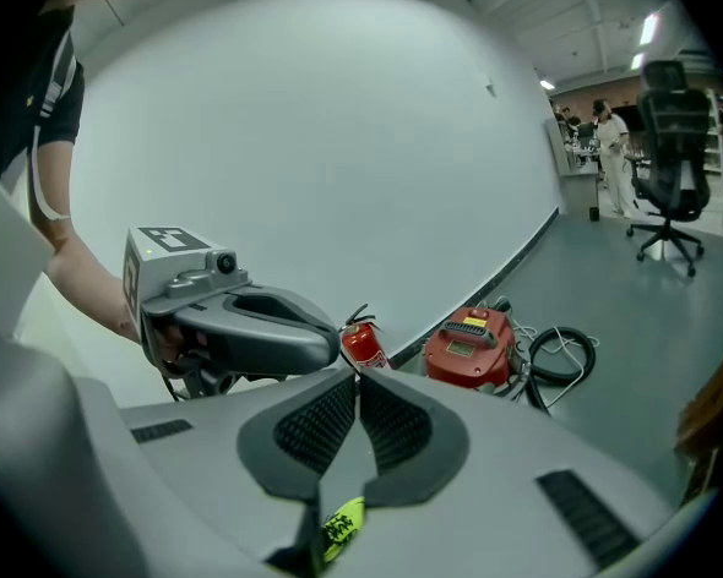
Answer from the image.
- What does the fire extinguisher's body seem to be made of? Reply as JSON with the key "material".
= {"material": "metal"}
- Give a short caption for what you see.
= Hand-held grippers in an office
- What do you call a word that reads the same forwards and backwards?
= A palindrome
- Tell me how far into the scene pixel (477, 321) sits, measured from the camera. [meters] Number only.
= 0.464
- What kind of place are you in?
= You seem to be in an indoor office or lab with a smooth floor and a plain pale wall.
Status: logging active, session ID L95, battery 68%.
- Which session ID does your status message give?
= The session ID is L95.
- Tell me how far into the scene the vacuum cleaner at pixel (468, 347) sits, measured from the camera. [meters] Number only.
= 0.409
